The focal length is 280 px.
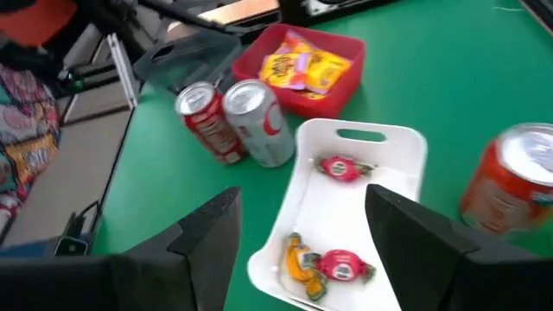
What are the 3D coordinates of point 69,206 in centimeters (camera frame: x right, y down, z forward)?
(-128.9, 31.9, 175.0)

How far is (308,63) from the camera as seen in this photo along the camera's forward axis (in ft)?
1.450

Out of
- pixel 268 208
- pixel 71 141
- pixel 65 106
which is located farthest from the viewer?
pixel 65 106

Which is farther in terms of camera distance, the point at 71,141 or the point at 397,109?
the point at 71,141

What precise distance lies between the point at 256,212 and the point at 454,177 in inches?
9.85

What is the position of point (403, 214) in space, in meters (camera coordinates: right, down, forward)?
(0.037, 0.017, 0.080)

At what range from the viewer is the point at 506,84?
14.70 inches

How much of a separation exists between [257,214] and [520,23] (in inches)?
18.92

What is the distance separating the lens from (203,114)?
1.129 ft

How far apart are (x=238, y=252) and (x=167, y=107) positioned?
347mm

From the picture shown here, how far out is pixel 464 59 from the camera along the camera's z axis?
414 millimetres

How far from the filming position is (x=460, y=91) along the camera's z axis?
0.389m

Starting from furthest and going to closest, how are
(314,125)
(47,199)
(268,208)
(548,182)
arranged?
1. (47,199)
2. (268,208)
3. (314,125)
4. (548,182)

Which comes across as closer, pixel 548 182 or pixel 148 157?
pixel 548 182

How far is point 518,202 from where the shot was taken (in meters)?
0.214

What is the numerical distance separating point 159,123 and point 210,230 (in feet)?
1.724

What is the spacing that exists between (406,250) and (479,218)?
24.8cm

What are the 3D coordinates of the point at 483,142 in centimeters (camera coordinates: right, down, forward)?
(25.6, -1.5, 34.2)

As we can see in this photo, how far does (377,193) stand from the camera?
0.096 m

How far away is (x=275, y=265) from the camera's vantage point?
0.302 m

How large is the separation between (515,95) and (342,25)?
306mm

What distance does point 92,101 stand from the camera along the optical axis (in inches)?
93.31

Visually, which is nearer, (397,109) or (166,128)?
(397,109)
